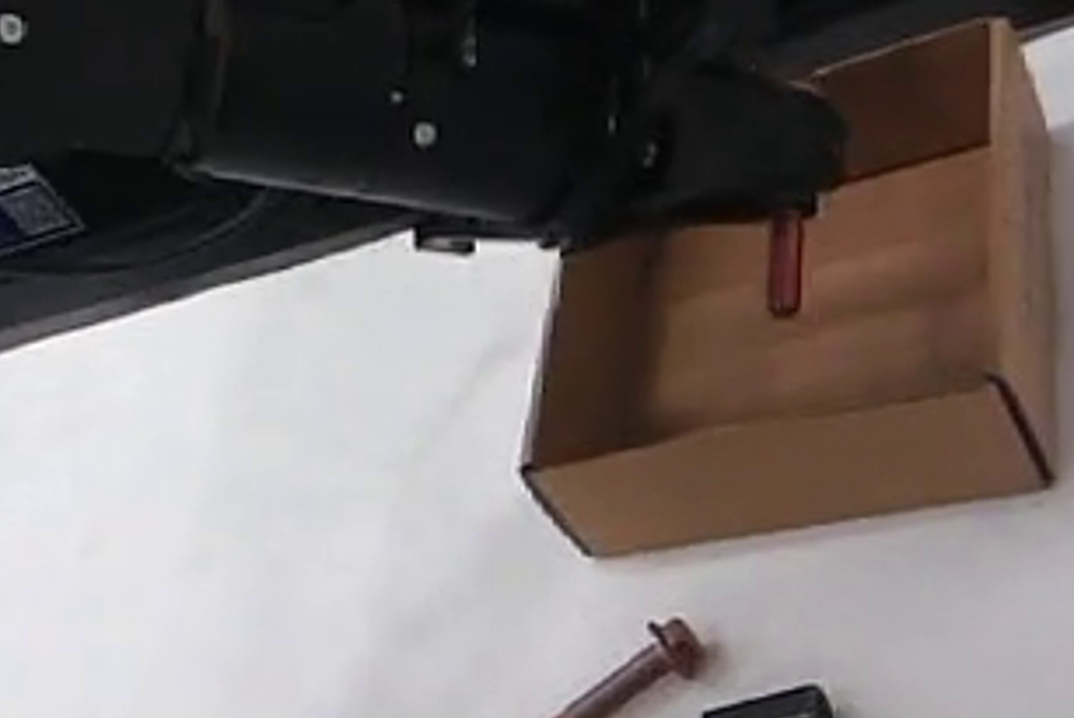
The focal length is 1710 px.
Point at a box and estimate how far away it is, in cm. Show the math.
Position in the image: (921, 337)
Edges: (549, 329), (1050, 250)
Size in the image = √((1050 − 549)² + (329 − 250)²) = 507 px
Actual size ≈ 15.4 cm
Depth = focal length × actual size ÷ size in the image = 1710 × 15.4 ÷ 507 = 51.9 cm
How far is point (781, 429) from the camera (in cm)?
47.6
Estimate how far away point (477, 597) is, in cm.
57.2
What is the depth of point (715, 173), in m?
0.46
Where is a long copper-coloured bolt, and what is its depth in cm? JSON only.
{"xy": [673, 653], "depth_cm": 49.7}
